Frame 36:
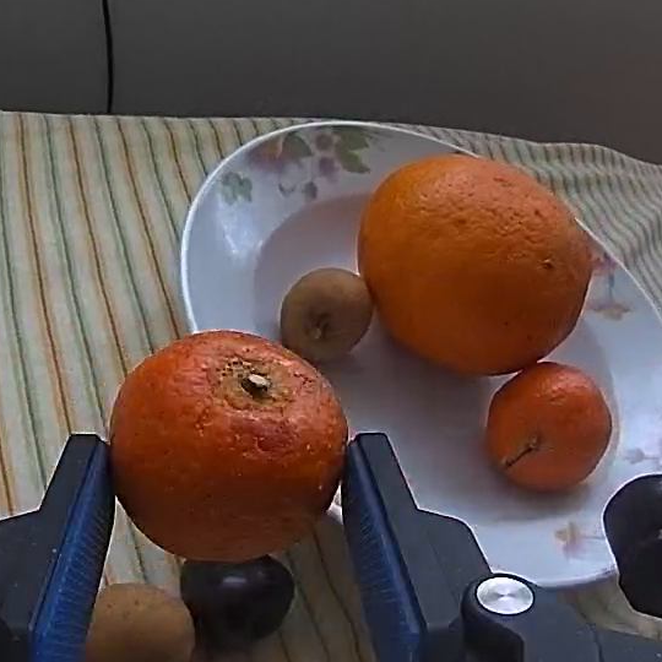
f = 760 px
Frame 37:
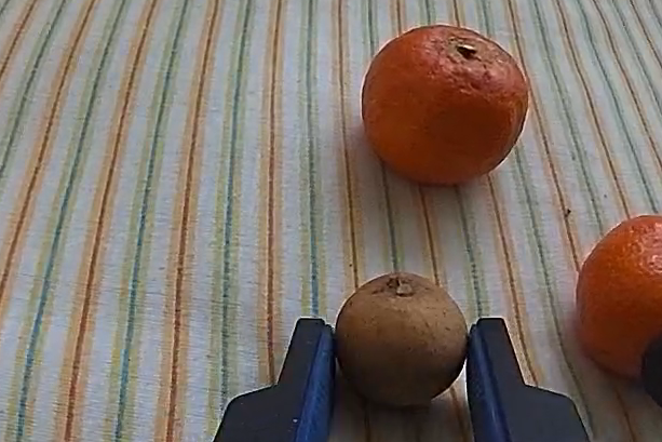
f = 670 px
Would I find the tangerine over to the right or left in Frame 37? right
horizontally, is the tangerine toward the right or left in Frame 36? left
